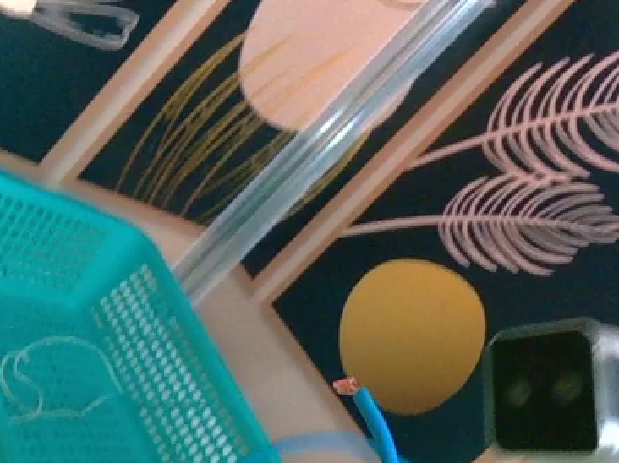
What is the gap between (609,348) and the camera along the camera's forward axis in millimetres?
198

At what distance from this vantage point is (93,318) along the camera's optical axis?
722 millimetres

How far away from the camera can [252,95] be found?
0.755 meters

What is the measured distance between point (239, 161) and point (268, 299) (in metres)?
0.177

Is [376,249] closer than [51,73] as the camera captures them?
No

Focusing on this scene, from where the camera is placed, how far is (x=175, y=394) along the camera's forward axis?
0.646 meters

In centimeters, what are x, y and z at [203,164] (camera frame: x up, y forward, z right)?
(7.5, 79.3, -11.9)

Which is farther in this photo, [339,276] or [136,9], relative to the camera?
[339,276]

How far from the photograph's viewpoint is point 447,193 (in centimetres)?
76.9

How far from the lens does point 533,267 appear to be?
699 mm

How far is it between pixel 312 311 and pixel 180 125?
0.267m

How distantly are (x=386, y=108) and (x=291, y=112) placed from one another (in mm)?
117

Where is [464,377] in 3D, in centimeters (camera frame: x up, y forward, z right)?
(-16.0, 71.0, 16.9)

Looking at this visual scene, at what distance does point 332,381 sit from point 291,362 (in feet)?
0.200

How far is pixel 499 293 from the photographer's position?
0.712 metres

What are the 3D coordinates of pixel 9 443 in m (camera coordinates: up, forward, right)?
(-0.122, 0.390, -0.171)

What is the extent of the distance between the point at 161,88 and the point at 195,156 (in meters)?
0.108

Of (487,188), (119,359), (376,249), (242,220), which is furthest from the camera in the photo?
(242,220)

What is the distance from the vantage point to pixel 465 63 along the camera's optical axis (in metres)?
0.791

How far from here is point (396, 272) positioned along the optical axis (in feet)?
2.558

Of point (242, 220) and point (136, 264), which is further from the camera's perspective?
point (242, 220)

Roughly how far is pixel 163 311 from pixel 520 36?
1.636 feet

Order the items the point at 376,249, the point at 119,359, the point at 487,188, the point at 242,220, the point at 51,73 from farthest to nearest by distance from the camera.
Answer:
the point at 242,220 → the point at 376,249 → the point at 487,188 → the point at 119,359 → the point at 51,73
